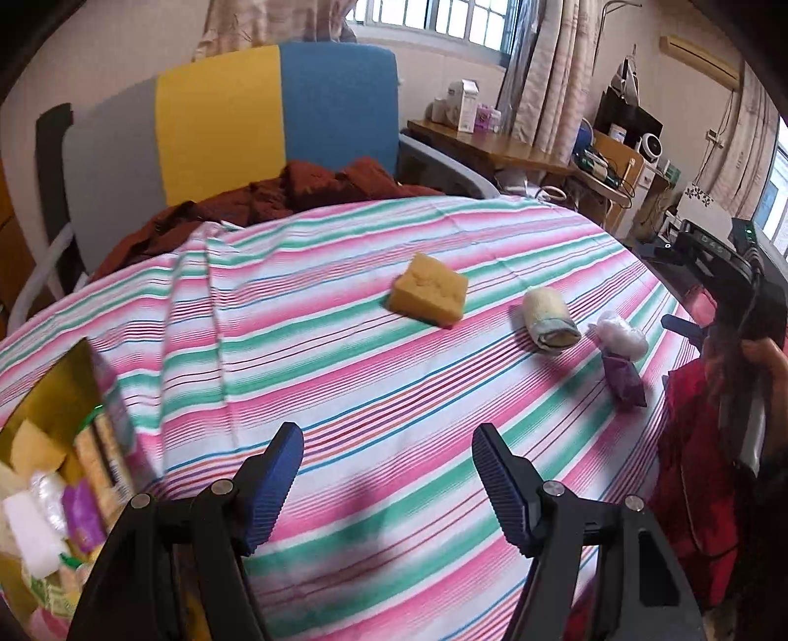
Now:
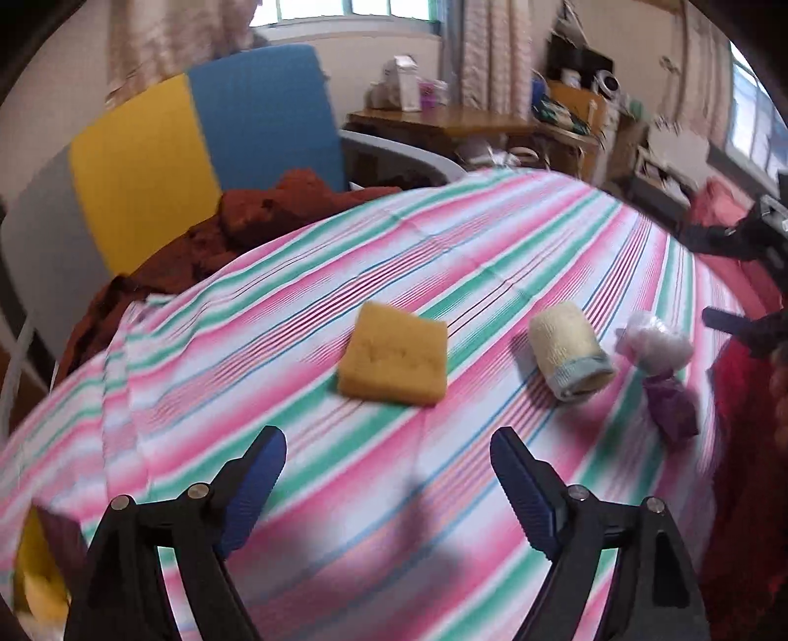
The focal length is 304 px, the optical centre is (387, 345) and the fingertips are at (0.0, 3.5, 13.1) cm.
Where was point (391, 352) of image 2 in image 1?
[430, 284]
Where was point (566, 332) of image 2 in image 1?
[547, 302]
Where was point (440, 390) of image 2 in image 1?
[458, 315]
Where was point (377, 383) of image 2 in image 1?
[418, 297]
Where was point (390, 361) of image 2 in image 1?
[429, 288]
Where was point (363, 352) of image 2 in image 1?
[412, 279]
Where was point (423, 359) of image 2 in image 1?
[450, 294]
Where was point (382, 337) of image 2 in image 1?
[426, 273]
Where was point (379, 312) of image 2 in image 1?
[426, 260]
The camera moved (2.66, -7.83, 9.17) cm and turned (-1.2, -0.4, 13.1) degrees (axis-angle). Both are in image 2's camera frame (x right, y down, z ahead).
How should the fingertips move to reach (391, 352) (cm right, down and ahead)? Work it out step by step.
Same point in image 1: (430, 284)
Lens distortion: small
With the camera's turn undone = (430, 284) rotated by (1.2, 0.4, -13.1) degrees = (417, 269)
Disparity in y = 269 - 352 = -83 px
Pixels from centre = 269 - 345 = -76 px
Depth = (focal length * move down - pixels from centre * move ahead) / disparity = (304 * (-7.83) - (-76) * 9.17) / (-83) = (-2380.32 - (-696.92)) / (-83) = -1683.4 / (-83) = 20.3 cm
Right of the camera = (x - centre x) * depth / focal length = (391 - 387) * 20.3 / 304 = 0.3 cm
Down from the camera = (y - centre y) * depth / focal length = (352 - 345) * 20.3 / 304 = 0.5 cm
Offset = (right, down, depth) - fingertips = (0.3, 0.5, 20.3) - (0.0, 3.5, 13.1) = (0.3, -3.0, 7.2) cm
If I closed now, would that point be between the fingertips? no
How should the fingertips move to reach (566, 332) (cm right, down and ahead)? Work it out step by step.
Same point in image 1: (547, 302)
Lens distortion: too large to triangulate
Estimated depth ~ 18.6 cm
Right of the camera ~ 12.5 cm
Down from the camera ~ -0.9 cm
Offset = (right, down, depth) - fingertips = (12.5, -0.9, 18.6) - (0.0, 3.5, 13.1) = (12.5, -4.4, 5.5) cm
If I closed now, would that point be between the fingertips? no
